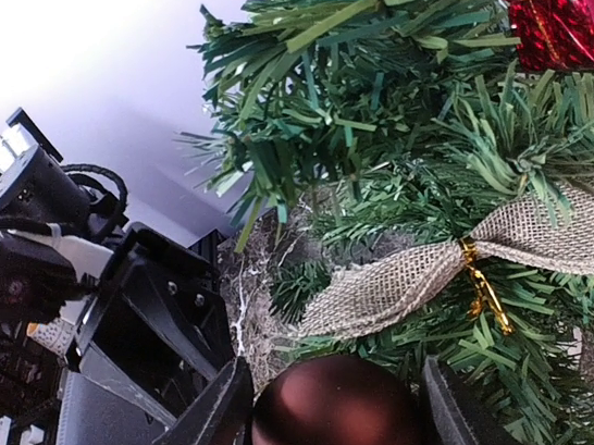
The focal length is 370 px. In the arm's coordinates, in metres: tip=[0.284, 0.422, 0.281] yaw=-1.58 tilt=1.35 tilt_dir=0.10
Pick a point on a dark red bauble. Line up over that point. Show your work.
Dark red bauble: at (336, 408)
Spot straight below the gripper: (336, 380)
Error right in the image ≈ 0.007 m
Error up in the image ≈ -0.014 m
Image right, in the arm's axes = (cos(yaw), sin(yaw)) = (cos(-1.58), sin(-1.58)) = (-0.009, -1.000)
Image up, in the arm's axes = (-sin(yaw), cos(yaw)) = (1.000, -0.009)
Move = error right × image right + error up × image up = 0.007 × (-0.009, -1.000) + (-0.014) × (1.000, -0.009) = (-0.014, -0.007) m
Target = tip + move = (0.284, 0.422) + (-0.014, -0.007) = (0.270, 0.415) m
Distance to move = √((-0.014)² + (-0.007)²) = 0.016 m
Lined up already (within 0.02 m)? 0.016 < 0.02, so yes
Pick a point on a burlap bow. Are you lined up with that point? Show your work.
Burlap bow: at (463, 255)
Spot straight below the gripper: (336, 380)
Error right in the image ≈ 0.042 m
Error up in the image ≈ 0.032 m
Image right, in the arm's axes = (cos(yaw), sin(yaw)) = (cos(-1.58), sin(-1.58)) = (-0.009, -1.000)
Image up, in the arm's axes = (-sin(yaw), cos(yaw)) = (1.000, -0.009)
Move = error right × image right + error up × image up = 0.042 × (-0.009, -1.000) + 0.032 × (1.000, -0.009) = (0.032, -0.042) m
Target = tip + move = (0.284, 0.422) + (0.032, -0.042) = (0.316, 0.380) m
Distance to move = √(0.032² + (-0.042)²) = 0.053 m
Lined up (within 0.02 m)? 0.053 ≥ 0.02, so no
